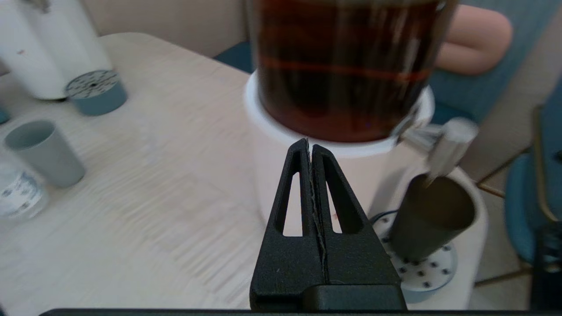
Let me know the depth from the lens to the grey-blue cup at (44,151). Around 18.7 inches
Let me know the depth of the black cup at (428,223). Around 11.9 inches
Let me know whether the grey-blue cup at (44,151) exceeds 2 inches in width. Yes
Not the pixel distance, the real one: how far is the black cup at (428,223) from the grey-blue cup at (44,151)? Around 23.1 inches
